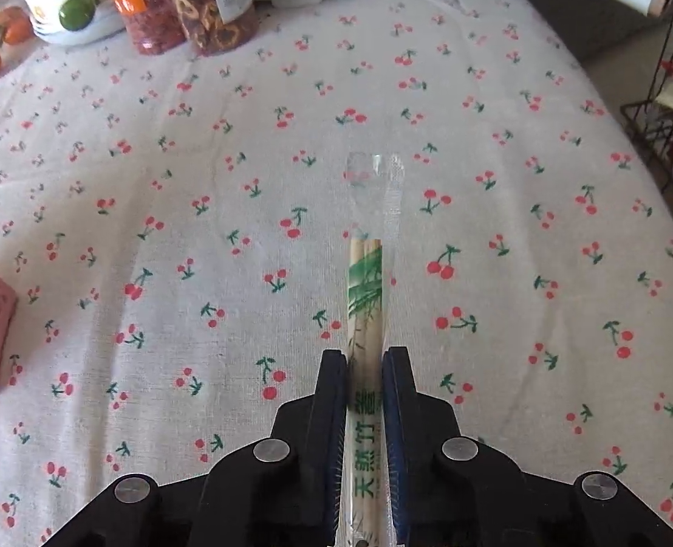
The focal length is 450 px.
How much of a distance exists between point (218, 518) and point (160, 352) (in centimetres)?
15.9

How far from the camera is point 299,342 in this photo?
192 mm

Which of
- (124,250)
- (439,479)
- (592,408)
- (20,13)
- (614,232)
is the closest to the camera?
(439,479)

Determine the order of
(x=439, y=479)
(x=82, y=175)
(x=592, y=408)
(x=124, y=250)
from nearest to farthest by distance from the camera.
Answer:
1. (x=439, y=479)
2. (x=592, y=408)
3. (x=124, y=250)
4. (x=82, y=175)

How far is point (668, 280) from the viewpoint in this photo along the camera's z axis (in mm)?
175

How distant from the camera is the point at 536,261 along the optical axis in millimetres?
194

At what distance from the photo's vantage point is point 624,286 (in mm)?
180

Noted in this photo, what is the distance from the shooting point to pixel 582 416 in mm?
157

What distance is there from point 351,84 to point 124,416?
0.225 m

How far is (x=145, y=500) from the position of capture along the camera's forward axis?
0.054 metres

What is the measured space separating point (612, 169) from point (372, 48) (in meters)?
0.174

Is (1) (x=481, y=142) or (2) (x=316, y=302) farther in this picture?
(1) (x=481, y=142)

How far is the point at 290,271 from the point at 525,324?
0.107m

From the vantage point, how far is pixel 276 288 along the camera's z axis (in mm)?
206

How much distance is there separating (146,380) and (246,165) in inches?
4.99

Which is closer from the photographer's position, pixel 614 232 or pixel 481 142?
pixel 614 232

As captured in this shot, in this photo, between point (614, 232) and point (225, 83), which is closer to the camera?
point (614, 232)

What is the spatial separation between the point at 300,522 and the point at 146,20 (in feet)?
1.145

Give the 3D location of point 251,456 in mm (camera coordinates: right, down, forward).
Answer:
(-13, 28, 66)

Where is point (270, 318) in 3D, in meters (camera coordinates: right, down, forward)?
(-0.029, 0.020, 0.200)

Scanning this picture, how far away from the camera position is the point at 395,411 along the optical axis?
2.99 inches

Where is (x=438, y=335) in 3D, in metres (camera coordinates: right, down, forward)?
(0.042, 0.026, 0.185)

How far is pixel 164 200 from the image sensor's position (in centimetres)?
24.0
